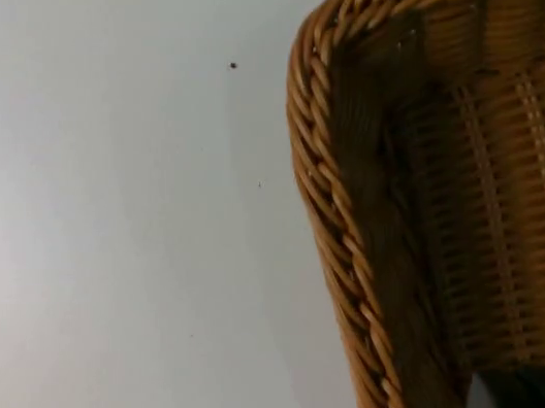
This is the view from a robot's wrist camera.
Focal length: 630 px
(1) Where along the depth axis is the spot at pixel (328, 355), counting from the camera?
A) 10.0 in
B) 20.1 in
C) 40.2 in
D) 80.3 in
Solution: A
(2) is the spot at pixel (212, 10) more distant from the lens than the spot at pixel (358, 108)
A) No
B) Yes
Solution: B
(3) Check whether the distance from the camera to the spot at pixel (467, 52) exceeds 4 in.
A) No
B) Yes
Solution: B
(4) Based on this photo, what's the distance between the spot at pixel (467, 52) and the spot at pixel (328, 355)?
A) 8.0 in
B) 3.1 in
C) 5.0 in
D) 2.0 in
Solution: C
